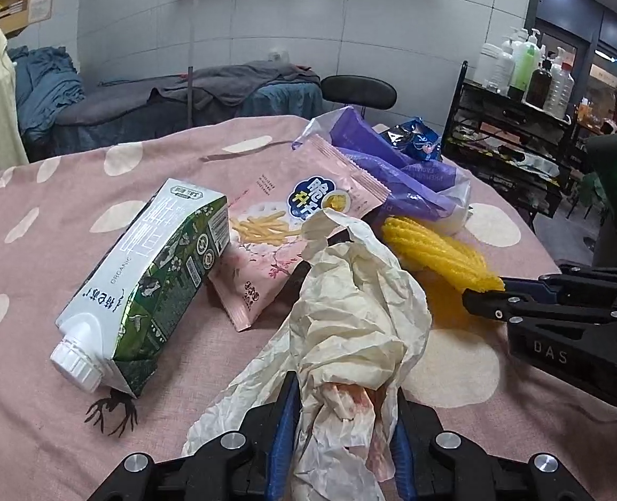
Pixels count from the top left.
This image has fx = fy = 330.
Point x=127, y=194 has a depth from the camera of 345 millimetres.
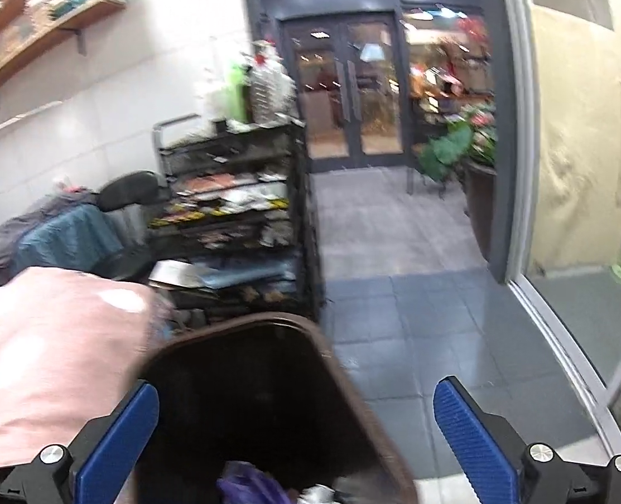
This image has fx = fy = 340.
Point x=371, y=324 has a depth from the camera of 1351 millimetres.
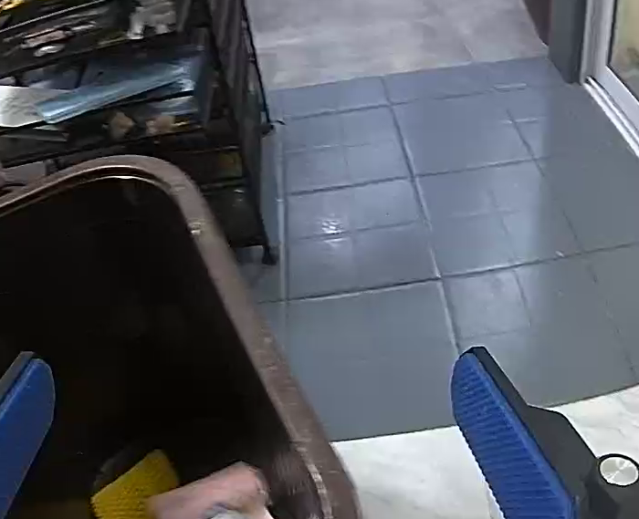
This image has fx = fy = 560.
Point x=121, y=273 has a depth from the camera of 349 millimetres.
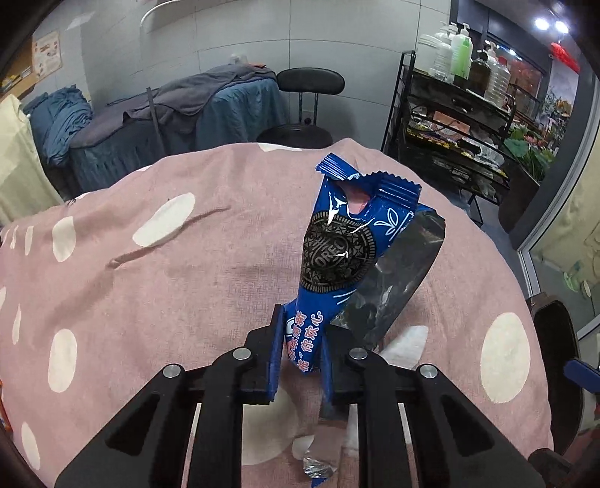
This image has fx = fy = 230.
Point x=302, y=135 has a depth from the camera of 871 millimetres.
